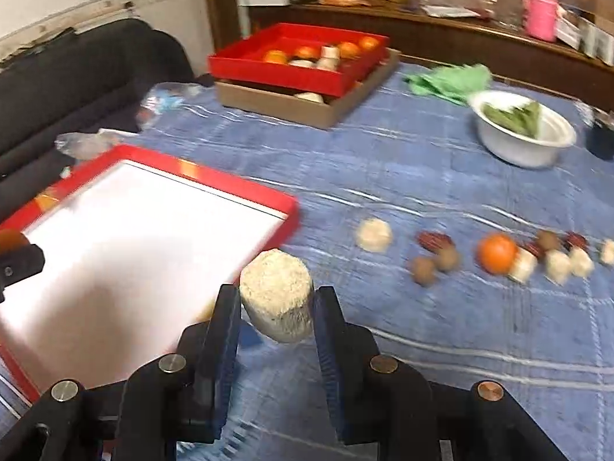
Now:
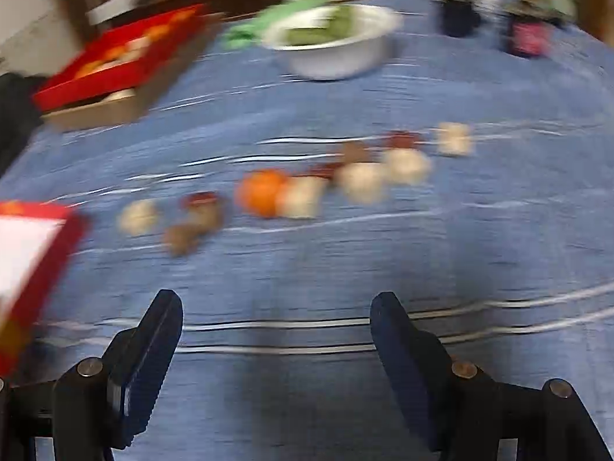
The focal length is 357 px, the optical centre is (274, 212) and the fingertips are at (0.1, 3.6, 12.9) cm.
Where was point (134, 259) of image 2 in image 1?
[368, 273]
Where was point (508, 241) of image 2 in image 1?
out of view
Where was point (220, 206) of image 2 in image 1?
[455, 251]
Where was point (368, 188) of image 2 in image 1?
[560, 272]
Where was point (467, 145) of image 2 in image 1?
out of view
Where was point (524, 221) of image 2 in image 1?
out of view
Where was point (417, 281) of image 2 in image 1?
[584, 347]
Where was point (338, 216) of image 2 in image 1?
[538, 287]
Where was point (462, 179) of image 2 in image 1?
[607, 282]
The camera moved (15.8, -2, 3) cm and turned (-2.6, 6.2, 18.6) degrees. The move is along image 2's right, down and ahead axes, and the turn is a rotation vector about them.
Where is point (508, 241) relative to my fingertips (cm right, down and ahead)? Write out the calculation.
In image 1: out of view, so can't triangulate
Depth by eye ≈ 17.3 cm
Right of the camera ≈ 13.5 cm
Down from the camera ≈ 1.7 cm
From the fingertips = (right, down, depth) - fingertips = (13.5, 1.7, 17.3) - (0.1, 3.6, 12.9) = (13.4, -1.9, 4.4) cm
Would closing now pinch that exact spot? no
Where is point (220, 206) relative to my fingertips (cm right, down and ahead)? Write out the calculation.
In image 1: (455, 251)
Lens distortion: too large to triangulate
Depth by eye ≈ 24.9 cm
Right of the camera = (x - centre x) · depth / focal length = (220 - 274) · 24.9 / 357 = -3.8 cm
Down from the camera = (y - centre y) · depth / focal length = (206 - 212) · 24.9 / 357 = -0.4 cm
From the fingertips = (right, down, depth) - fingertips = (-3.8, -0.4, 24.9) - (0.1, 3.6, 12.9) = (-3.9, -4.0, 12.0) cm
Would closing now pinch that exact spot? no
